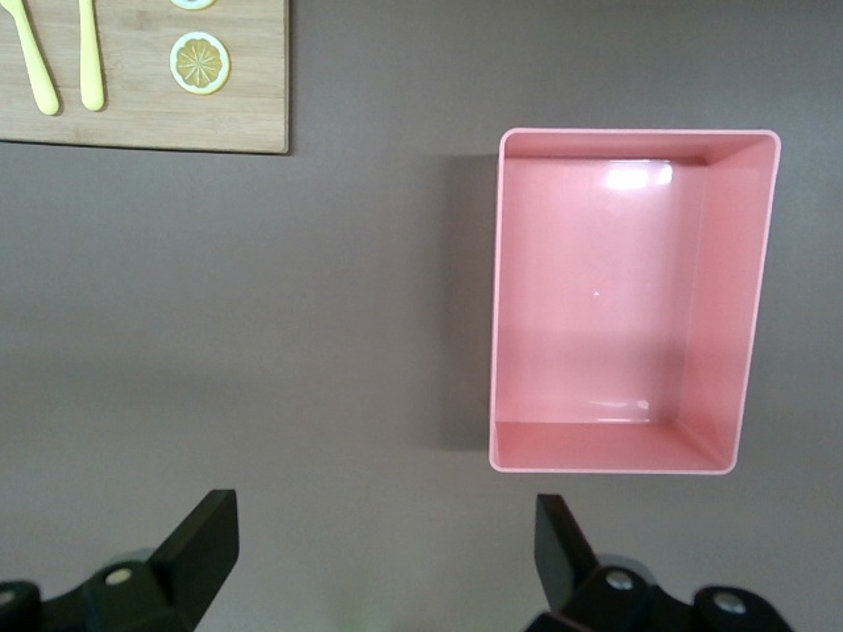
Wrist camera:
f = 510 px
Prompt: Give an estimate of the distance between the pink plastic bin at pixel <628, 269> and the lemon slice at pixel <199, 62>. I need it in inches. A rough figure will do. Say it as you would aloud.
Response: nineteen inches

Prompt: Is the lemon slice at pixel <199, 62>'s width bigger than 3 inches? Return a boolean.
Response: false

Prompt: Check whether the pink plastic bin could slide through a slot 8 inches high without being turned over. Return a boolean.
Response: true

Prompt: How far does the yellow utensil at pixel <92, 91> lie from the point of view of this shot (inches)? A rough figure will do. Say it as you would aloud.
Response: twenty inches

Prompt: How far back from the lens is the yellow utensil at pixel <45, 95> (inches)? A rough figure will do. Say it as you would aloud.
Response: twenty inches

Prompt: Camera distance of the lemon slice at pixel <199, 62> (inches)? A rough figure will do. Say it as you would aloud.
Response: twenty inches

